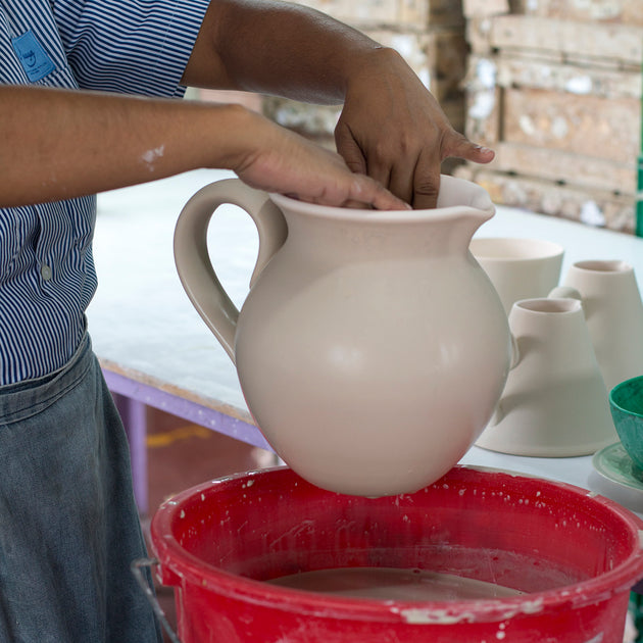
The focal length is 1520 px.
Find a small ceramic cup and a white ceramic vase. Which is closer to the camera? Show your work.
Small ceramic cup: pixel (518, 266), depth ≈ 166.6 cm
White ceramic vase: pixel (551, 386), depth ≈ 145.6 cm
Depths: 145.6 < 166.6
Closer to the camera: white ceramic vase
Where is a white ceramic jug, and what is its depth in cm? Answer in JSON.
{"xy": [358, 333], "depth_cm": 107.1}
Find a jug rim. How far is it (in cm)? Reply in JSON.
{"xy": [400, 216], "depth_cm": 106.1}
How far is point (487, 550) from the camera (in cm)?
118.5
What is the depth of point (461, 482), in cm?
119.2
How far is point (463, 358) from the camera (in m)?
1.088
